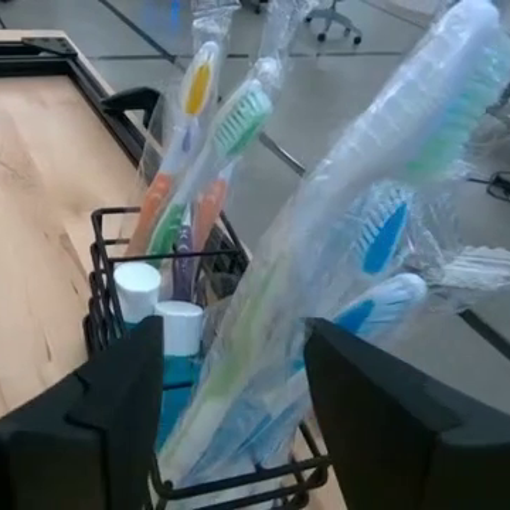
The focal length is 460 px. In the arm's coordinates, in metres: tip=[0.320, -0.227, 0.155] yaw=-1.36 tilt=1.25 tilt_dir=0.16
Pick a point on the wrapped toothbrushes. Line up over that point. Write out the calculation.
Wrapped toothbrushes: pixel (284, 353)
Going straight down, the gripper lands at: (192, 461)
Gap right in the picture ≈ 0.021 m
Gap up in the picture ≈ 0.016 m
Picture right, in the arm's axes = (cos(yaw), sin(yaw)) = (cos(-1.36), sin(-1.36)) = (0.209, -0.978)
Picture up, in the arm's axes = (-sin(yaw), cos(yaw)) = (0.978, 0.209)
Move = gap right × picture right + gap up × picture up = 0.021 × (0.209, -0.978) + 0.016 × (0.978, 0.209) = (0.020, -0.017) m
Target = tip + move = (0.320, -0.227) + (0.020, -0.017) = (0.340, -0.244) m
Distance to move = √(0.020² + (-0.017)²) = 0.026 m
Lined up before moving (within 0.02 m)? 0.026 ≥ 0.02, so no
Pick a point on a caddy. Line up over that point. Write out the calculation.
Caddy: pixel (162, 214)
Going straight down, the gripper lands at: (192, 461)
Gap right in the picture ≈ -0.019 m
Gap up in the picture ≈ 0.113 m
Picture right, in the arm's axes = (cos(yaw), sin(yaw)) = (cos(-1.36), sin(-1.36)) = (0.209, -0.978)
Picture up, in the arm's axes = (-sin(yaw), cos(yaw)) = (0.978, 0.209)
Move = gap right × picture right + gap up × picture up = -0.019 × (0.209, -0.978) + 0.113 × (0.978, 0.209) = (0.107, 0.042) m
Target = tip + move = (0.320, -0.227) + (0.107, 0.042) = (0.427, -0.185) m
Distance to move = √(0.107² + 0.042²) = 0.115 m
Lined up before moving (within 0.02 m)? 0.115 ≥ 0.02, so no
